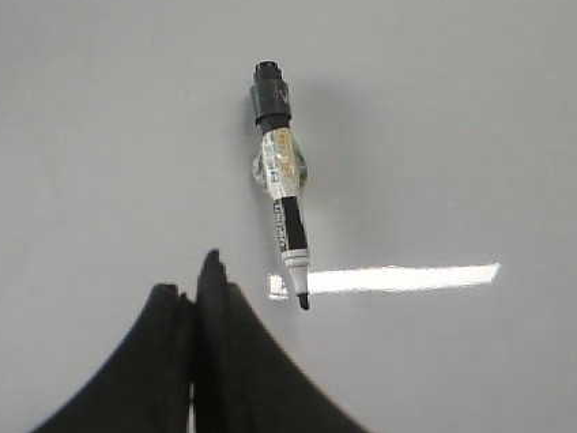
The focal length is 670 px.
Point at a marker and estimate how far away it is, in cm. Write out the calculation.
Pixel: (281, 168)
Opposite edges: (255, 66), (308, 294)
Size in the image = sqrt((308 - 255)^2 + (294 - 66)^2) = 234 px
True size: about 12.6 cm
Distance from the camera = focal length * true size / size in the image = 670 * 12.6 / 234 = 36.1 cm
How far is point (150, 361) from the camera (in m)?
0.092
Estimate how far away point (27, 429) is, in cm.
34.7
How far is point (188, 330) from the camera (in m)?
0.112
